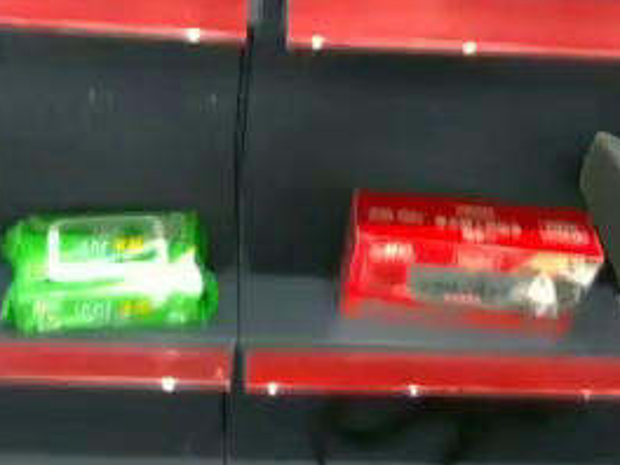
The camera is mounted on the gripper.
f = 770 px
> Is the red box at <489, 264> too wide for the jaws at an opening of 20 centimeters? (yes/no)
No.
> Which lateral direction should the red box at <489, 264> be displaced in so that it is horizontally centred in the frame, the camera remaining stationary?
left
